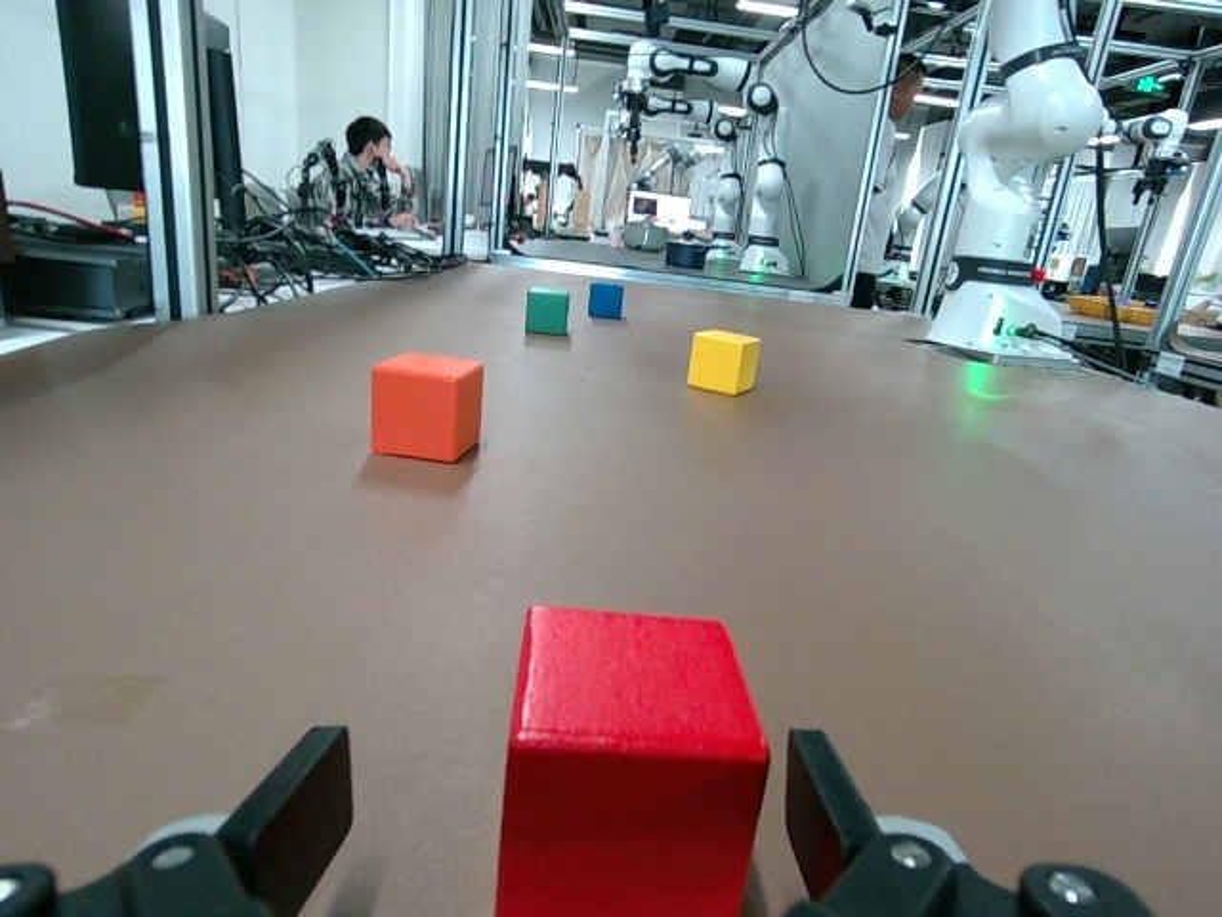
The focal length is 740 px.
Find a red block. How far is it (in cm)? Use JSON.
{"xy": [638, 746], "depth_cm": 13.7}
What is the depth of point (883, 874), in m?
0.100
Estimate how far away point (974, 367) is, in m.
1.058
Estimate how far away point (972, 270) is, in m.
1.145
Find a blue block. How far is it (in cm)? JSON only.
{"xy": [604, 295], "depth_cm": 109.9}
